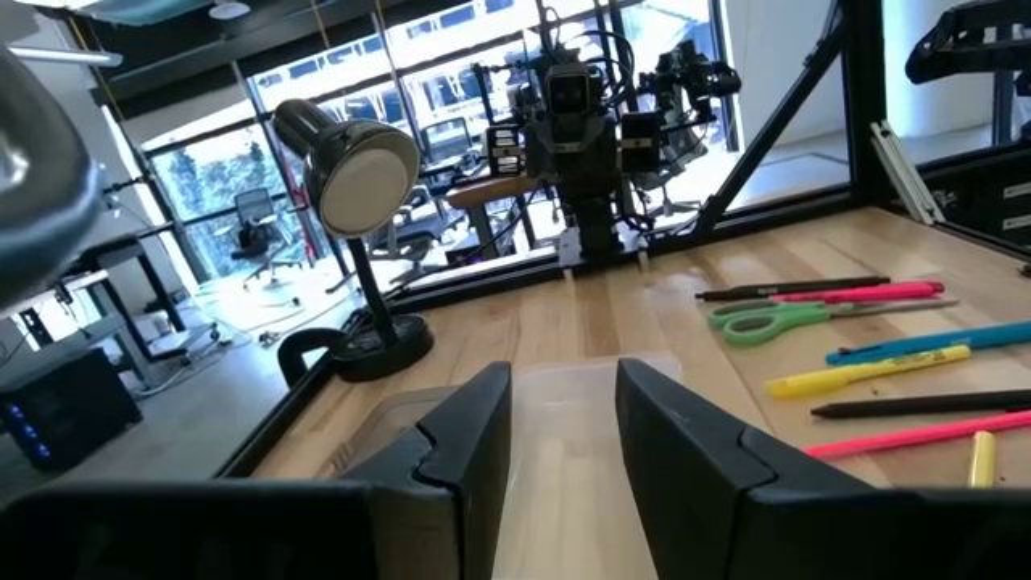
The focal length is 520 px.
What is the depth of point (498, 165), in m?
0.587
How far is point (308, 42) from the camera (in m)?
4.228
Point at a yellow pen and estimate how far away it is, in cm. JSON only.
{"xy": [814, 384], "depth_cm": 37.3}
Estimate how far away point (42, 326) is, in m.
3.140
